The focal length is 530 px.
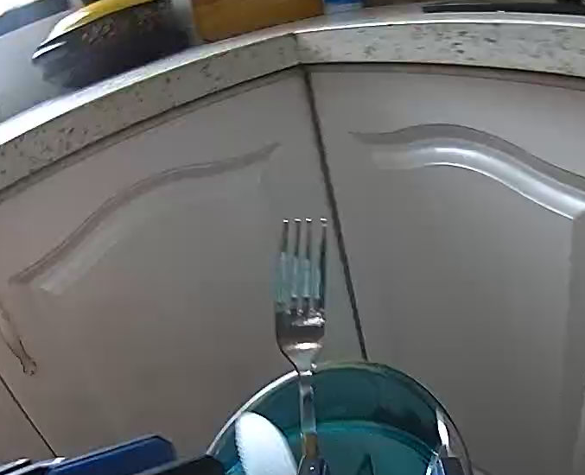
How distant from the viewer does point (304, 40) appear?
22.74 inches

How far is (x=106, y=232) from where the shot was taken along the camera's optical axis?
1.781 feet

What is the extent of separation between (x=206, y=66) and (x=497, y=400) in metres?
0.51

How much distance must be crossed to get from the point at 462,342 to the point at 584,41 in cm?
40.1

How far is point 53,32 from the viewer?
0.78 meters

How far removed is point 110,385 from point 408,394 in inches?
18.48

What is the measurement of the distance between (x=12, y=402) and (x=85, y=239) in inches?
7.74

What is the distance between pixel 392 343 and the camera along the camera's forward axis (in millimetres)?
746

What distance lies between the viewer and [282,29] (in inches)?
27.65

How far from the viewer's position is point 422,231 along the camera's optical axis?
589 millimetres

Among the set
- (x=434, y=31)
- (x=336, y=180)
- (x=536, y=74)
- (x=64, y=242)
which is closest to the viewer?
(x=536, y=74)

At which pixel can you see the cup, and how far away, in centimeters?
(323,419), 23.2 centimeters

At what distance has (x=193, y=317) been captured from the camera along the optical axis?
63.4 cm

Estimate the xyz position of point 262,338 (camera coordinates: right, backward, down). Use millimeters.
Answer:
(-41, -706, 134)

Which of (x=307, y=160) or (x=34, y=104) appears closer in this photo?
(x=307, y=160)

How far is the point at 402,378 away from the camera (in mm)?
208

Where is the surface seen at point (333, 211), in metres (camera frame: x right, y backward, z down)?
(0.055, -0.720, -0.036)

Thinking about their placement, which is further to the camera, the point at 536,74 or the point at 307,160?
the point at 307,160
